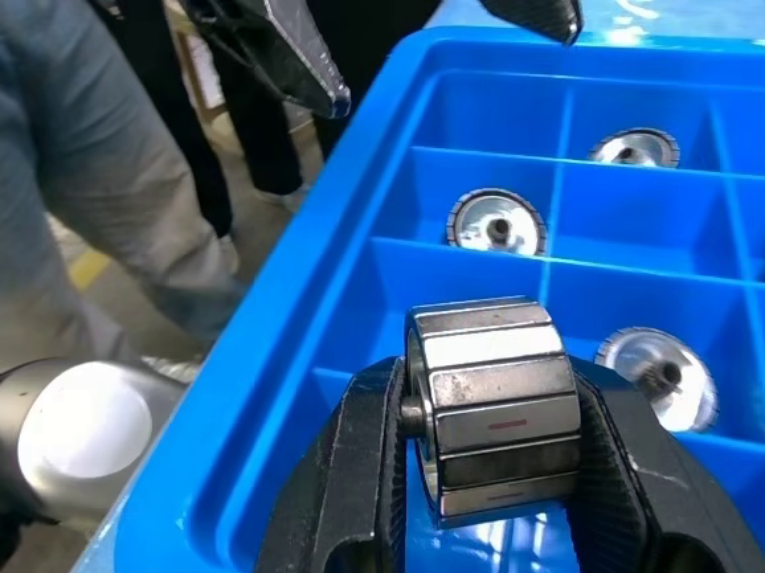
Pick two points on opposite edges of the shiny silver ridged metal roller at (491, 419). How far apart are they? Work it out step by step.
Physical size ≈ 3.4 cm
Edge pixels: (471, 302), (507, 506)
Size in pixels = √((507 - 471)² + (506 - 302)²) = 207 px
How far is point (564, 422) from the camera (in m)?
0.077
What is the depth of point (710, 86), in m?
0.182
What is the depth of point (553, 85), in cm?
19.5
